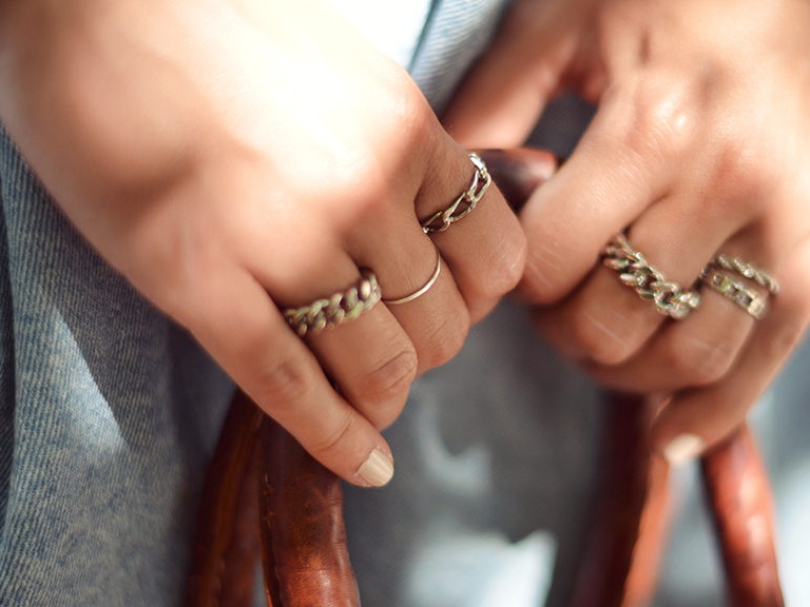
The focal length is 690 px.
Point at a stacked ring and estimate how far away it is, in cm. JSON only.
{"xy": [649, 280], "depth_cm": 15.8}
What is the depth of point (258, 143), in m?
0.121
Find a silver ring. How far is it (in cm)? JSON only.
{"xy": [335, 307], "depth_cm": 12.5}
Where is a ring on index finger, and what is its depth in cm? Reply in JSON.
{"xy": [461, 200], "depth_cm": 13.4}
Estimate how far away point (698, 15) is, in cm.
17.1
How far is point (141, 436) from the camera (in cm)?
15.4
